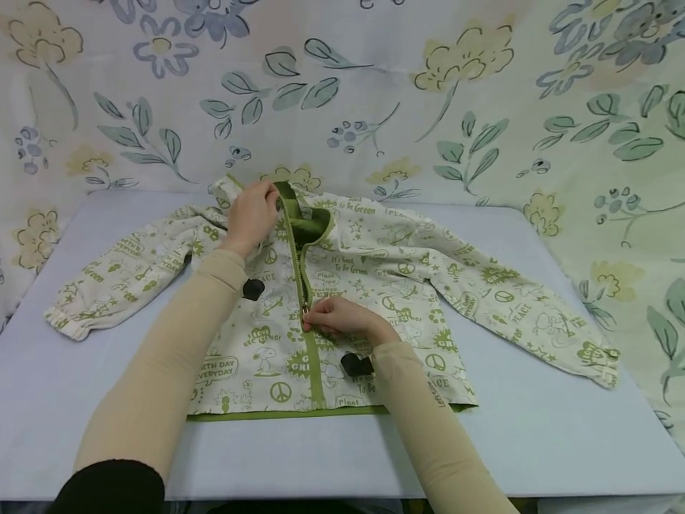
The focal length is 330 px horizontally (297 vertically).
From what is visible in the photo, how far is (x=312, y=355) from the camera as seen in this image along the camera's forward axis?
51.3cm

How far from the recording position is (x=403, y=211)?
0.642 metres

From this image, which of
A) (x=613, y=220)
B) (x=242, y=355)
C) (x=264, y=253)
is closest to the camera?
(x=242, y=355)

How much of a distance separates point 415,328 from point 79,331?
53.4 cm

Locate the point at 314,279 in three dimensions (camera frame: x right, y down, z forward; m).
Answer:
(-0.051, 0.044, 0.588)

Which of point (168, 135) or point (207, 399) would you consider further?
point (168, 135)

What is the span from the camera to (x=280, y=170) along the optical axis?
70.6cm

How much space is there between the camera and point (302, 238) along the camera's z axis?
0.621m

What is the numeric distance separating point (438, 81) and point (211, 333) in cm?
53.0

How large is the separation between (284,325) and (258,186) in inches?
9.59

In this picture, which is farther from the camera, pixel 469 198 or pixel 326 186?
pixel 469 198

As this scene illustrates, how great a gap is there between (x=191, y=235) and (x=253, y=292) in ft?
0.745

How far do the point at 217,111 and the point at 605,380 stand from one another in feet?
2.586

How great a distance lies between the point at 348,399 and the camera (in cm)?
48.9

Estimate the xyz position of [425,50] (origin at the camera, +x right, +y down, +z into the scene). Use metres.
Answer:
(0.119, -0.333, 0.505)

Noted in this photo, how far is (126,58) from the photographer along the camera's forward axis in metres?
0.456

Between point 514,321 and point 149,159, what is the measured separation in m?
0.773

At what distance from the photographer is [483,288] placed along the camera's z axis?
2.212 ft

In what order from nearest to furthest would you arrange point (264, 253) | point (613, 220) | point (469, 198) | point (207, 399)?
point (207, 399), point (264, 253), point (613, 220), point (469, 198)

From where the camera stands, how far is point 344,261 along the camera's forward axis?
63.7 centimetres

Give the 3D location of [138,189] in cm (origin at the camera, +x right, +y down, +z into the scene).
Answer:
(-45.6, -17.0, 69.8)

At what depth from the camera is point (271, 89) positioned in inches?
21.15

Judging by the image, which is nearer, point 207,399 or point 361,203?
point 207,399
